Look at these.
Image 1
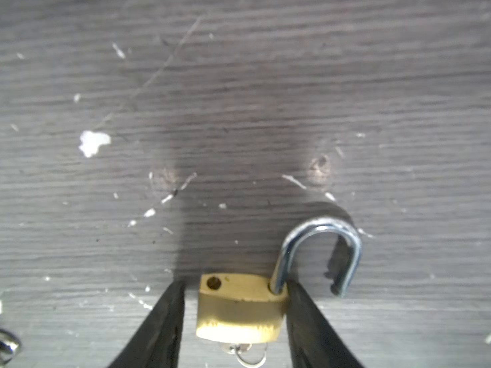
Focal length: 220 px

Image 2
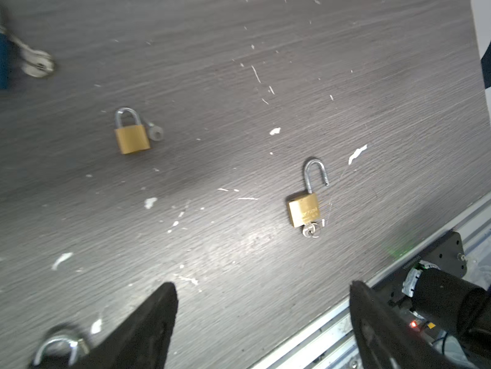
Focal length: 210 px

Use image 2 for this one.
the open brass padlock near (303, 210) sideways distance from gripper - right 4.9 cm
